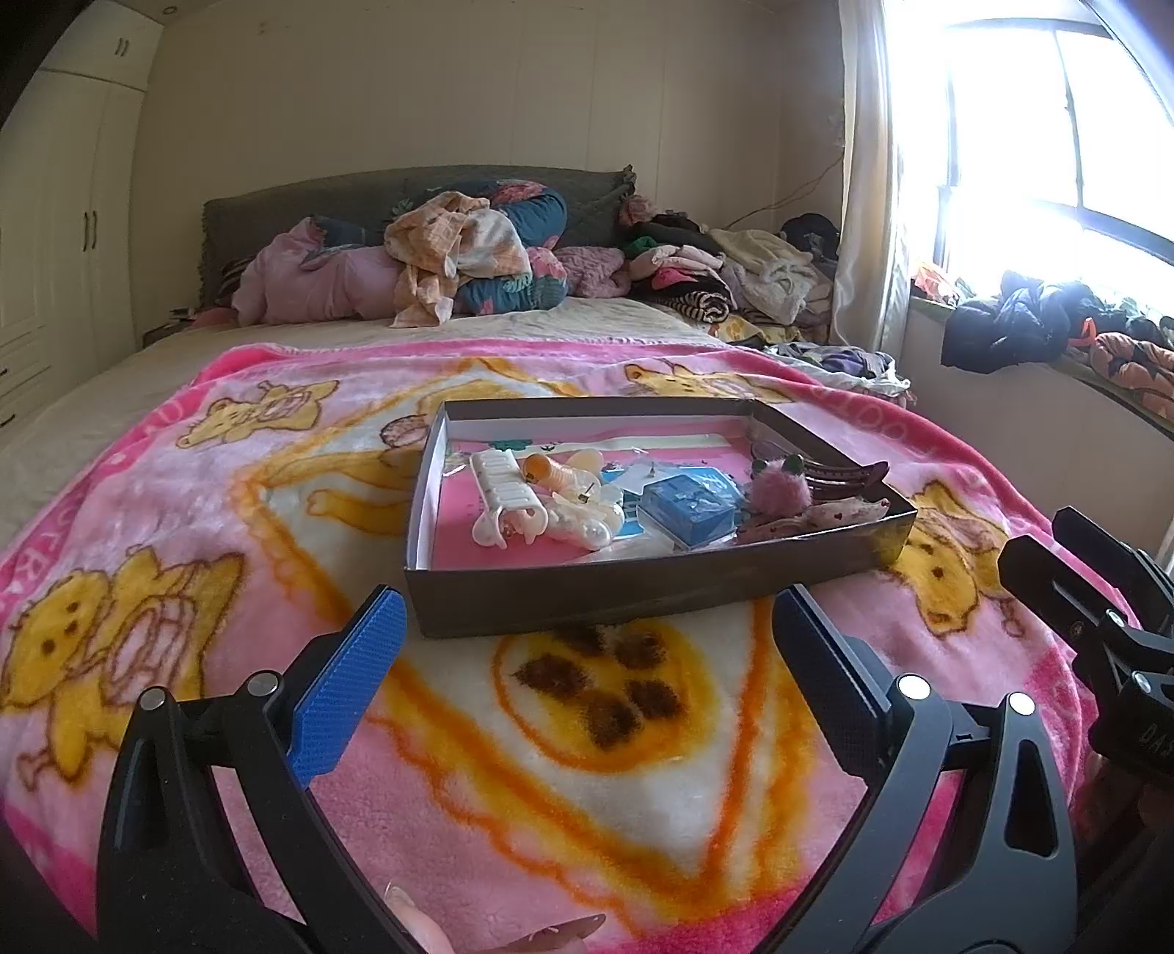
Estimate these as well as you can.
checking depth order, the dark shallow box at [519, 597] or the pink blanket at [234, 528] nearer the camera?
Answer: Looking at the dark shallow box at [519, 597] and the pink blanket at [234, 528], what sits nearer the lens is the dark shallow box.
Check the length of the blue box at [682, 505].
Answer: End to end, the blue box at [682, 505] spans about 1.9 inches.
How far apart are the dark shallow box at [519, 597] and the blue box at [682, 505] in real space, point to point?
Answer: The dark shallow box at [519, 597] and the blue box at [682, 505] are 3.5 inches apart.
